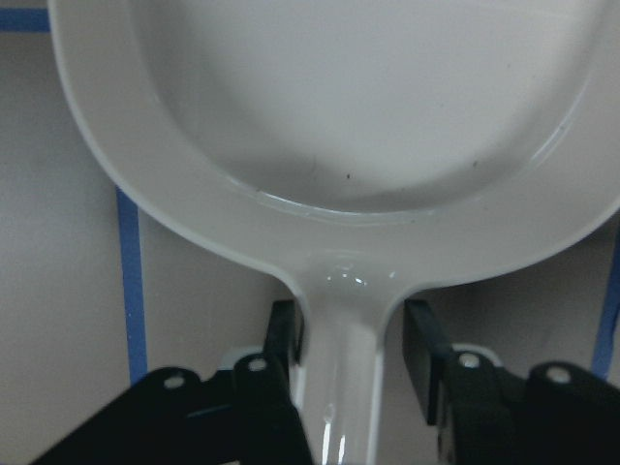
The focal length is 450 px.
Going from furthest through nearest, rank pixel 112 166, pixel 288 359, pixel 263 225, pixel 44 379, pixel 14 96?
pixel 44 379 → pixel 14 96 → pixel 263 225 → pixel 112 166 → pixel 288 359

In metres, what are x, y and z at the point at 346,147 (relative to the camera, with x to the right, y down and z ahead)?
(0.011, -0.034, 0.184)

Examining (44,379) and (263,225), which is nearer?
(263,225)

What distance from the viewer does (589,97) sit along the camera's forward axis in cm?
17.5

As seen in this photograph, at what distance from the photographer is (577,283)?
0.686ft

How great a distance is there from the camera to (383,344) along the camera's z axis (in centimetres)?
15.1

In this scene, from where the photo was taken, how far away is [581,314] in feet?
0.696

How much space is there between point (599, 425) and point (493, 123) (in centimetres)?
12.6

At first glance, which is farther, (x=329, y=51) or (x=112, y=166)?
(x=329, y=51)

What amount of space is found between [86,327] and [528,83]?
222mm

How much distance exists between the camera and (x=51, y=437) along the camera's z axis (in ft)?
0.743

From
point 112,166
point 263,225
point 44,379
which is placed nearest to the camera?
point 112,166

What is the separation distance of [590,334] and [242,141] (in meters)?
0.183

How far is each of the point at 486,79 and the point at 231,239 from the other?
0.386 ft

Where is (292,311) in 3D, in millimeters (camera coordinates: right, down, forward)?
(-8, 26, 147)

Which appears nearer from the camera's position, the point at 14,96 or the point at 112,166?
the point at 112,166

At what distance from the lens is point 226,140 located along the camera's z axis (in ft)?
0.597

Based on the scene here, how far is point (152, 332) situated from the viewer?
214mm

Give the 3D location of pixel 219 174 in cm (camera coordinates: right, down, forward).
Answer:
(-4.0, -2.3, 18.3)

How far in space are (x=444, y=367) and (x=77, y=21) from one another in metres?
0.155

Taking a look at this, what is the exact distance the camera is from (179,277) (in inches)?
8.19

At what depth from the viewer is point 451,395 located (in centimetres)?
9.6

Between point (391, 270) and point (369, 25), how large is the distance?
0.094m
